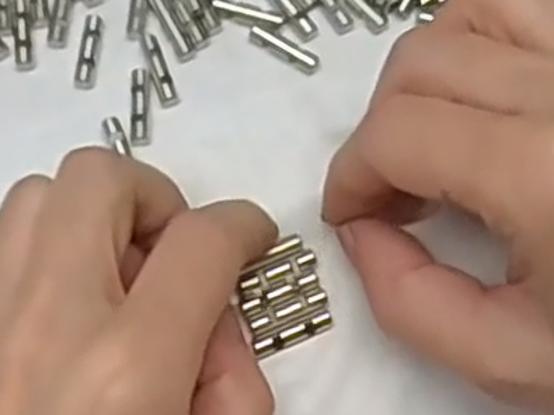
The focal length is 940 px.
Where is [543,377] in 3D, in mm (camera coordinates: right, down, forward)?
(52, 33, 190)

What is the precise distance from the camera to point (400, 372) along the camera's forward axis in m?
0.228

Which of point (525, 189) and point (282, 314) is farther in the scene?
point (282, 314)

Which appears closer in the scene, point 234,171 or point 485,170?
point 485,170

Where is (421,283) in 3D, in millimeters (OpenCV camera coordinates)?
(31, 17, 208)

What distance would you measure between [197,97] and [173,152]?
0.054ft

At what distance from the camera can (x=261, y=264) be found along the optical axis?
0.231m

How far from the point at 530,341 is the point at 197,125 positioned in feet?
0.333

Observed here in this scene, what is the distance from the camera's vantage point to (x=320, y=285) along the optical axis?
9.06 inches

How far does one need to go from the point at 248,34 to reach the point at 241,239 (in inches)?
2.97

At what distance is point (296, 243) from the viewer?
233 mm

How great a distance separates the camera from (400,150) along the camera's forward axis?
7.52 inches

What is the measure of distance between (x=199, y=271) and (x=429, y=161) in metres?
0.050

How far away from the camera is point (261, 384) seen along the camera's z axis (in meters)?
0.208

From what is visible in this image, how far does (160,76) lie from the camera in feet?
0.803

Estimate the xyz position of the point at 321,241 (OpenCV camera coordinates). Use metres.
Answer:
(0.011, 0.009, 0.237)

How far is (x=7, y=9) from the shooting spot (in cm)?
24.8

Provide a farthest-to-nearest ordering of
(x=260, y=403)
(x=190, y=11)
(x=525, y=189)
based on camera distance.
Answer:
(x=190, y=11), (x=260, y=403), (x=525, y=189)

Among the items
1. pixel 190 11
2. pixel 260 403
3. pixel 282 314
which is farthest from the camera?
pixel 190 11

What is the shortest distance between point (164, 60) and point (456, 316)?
0.338 feet

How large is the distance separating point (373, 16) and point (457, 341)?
3.81 inches

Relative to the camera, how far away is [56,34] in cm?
24.9
